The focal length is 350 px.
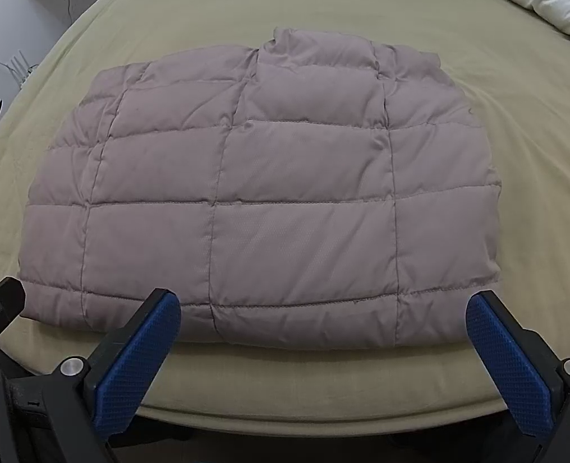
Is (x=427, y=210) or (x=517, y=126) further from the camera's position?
(x=517, y=126)

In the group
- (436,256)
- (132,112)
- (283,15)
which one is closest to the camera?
(436,256)

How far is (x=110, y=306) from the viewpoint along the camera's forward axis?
0.268 m

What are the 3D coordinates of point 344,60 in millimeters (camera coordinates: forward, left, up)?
(318, -58, 172)

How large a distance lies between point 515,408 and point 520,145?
38.1cm

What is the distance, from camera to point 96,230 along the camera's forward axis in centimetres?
28.5

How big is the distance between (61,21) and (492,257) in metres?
2.750

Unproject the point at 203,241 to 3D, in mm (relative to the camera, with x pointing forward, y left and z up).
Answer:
(257, 61, -8)

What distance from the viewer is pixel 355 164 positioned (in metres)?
0.272

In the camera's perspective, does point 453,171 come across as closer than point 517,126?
Yes

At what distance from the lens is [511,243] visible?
0.288 m

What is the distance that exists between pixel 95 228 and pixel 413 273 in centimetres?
27.4

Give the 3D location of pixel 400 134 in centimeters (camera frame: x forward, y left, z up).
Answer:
(28.4, -10.1, 8.4)

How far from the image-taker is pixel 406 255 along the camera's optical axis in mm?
248

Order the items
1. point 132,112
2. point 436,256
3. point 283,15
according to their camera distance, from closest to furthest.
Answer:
point 436,256, point 132,112, point 283,15

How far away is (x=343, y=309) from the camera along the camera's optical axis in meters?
0.245

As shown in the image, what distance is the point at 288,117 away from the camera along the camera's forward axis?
284 mm

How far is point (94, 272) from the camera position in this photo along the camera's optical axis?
0.276 m

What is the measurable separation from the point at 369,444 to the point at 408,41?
0.822 m

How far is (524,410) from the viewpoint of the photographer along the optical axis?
0.063 metres

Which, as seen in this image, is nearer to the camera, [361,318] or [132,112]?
[361,318]

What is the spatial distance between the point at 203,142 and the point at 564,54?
0.681m

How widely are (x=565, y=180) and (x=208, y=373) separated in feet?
1.428
